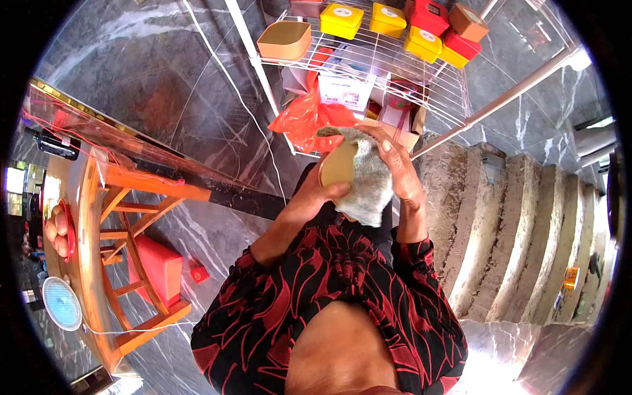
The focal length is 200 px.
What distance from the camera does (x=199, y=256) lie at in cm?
116.7

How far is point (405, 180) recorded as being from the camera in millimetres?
256

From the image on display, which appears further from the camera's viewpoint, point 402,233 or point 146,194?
point 146,194

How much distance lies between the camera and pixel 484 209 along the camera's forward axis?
90.8 centimetres

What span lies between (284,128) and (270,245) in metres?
0.31

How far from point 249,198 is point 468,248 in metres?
1.59

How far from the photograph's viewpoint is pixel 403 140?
51.9cm

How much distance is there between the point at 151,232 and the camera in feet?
3.78

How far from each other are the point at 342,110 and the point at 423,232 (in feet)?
1.20

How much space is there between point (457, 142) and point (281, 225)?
55.07 inches

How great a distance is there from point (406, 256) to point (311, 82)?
0.47 m

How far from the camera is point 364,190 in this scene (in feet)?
0.86

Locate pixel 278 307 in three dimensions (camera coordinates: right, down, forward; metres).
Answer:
(-0.046, 0.134, 0.220)

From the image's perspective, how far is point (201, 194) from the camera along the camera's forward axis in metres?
1.06

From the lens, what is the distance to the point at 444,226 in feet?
3.54

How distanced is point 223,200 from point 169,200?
356 millimetres

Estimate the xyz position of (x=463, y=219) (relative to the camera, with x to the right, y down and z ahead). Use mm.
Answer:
(925, 133, 1012)

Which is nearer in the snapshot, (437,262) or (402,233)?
(402,233)

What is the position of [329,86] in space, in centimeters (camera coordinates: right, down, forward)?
(3.7, -30.0, 48.5)

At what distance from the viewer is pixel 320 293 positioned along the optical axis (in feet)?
0.81
